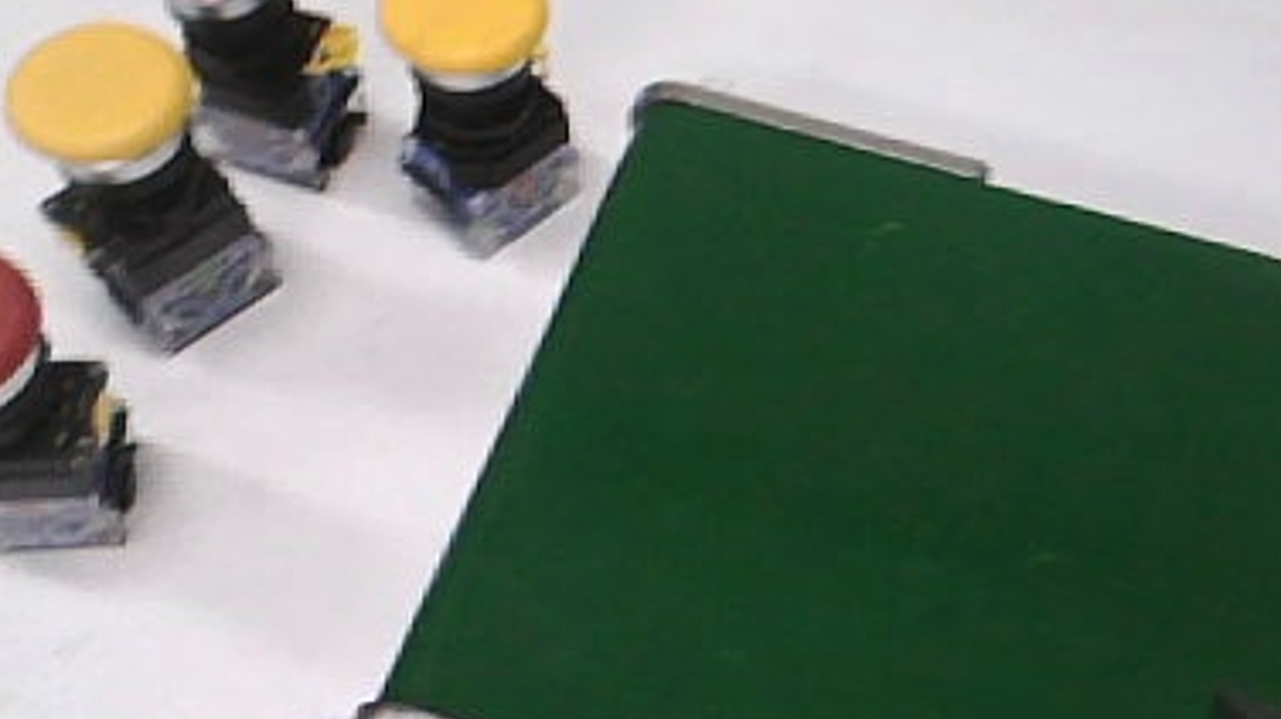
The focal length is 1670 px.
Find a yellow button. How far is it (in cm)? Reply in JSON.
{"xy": [103, 90], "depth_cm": 35.3}
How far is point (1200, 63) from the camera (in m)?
0.47
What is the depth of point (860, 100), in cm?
45.8
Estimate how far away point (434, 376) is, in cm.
40.9
